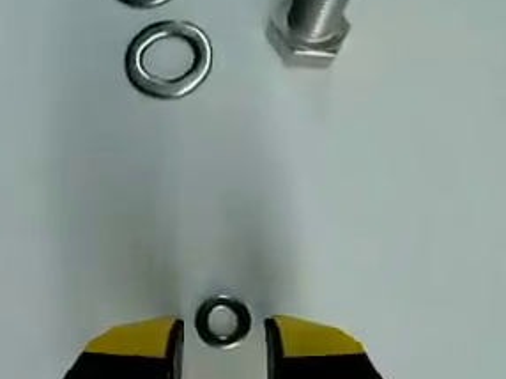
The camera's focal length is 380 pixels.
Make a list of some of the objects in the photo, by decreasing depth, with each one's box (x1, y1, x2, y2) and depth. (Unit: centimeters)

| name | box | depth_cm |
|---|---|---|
| metal washer | [126, 21, 212, 99] | 14.6 |
| metal washer | [195, 296, 251, 349] | 12.4 |

